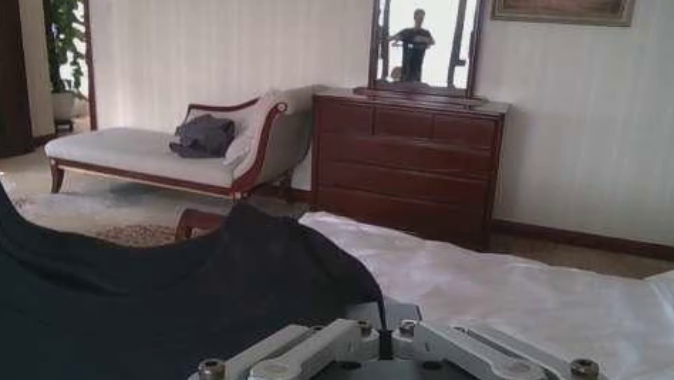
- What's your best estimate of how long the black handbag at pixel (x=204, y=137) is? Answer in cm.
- 41.6 cm
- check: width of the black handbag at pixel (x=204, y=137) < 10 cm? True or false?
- False
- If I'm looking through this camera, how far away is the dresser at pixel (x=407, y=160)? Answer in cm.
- 336.6 cm
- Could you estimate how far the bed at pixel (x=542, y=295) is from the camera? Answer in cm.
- 157.1 cm
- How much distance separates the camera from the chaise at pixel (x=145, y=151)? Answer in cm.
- 380.2 cm
